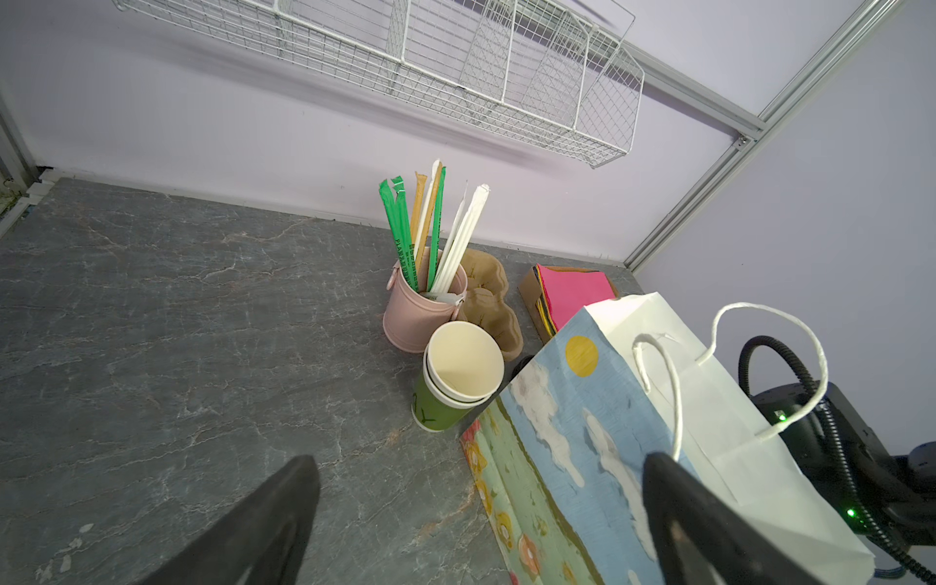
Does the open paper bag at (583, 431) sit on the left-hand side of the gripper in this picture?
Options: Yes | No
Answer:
No
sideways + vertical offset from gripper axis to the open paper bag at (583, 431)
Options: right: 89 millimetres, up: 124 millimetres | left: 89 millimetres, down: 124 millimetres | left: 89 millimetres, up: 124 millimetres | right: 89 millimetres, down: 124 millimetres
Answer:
right: 89 millimetres, down: 124 millimetres
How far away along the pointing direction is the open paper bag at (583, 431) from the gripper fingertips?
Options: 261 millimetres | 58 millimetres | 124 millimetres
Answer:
124 millimetres
